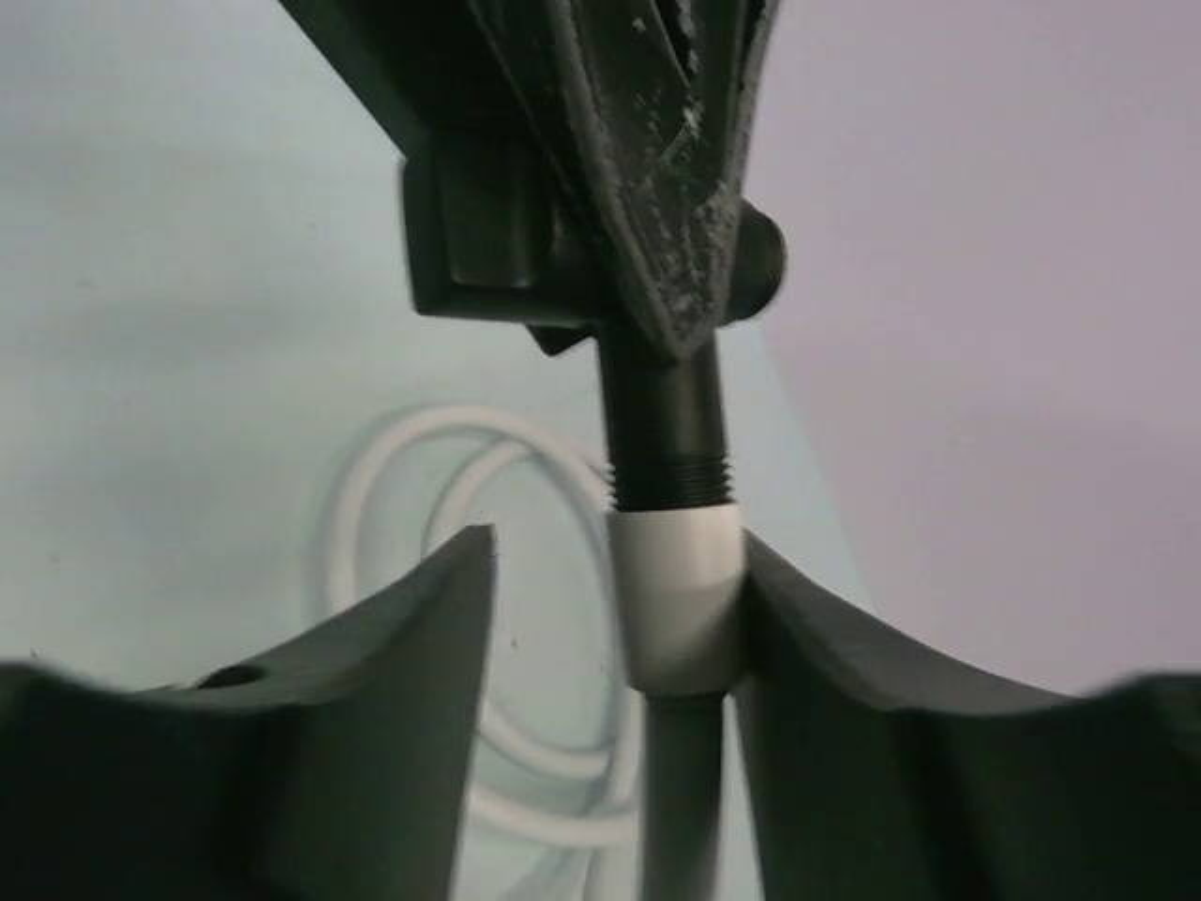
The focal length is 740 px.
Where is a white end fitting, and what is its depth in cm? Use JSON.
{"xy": [678, 558], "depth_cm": 11.3}
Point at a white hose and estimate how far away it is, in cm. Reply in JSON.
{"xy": [610, 824], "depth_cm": 38.3}
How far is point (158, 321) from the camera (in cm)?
32.3
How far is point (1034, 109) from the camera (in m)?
0.60
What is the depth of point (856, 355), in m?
0.73
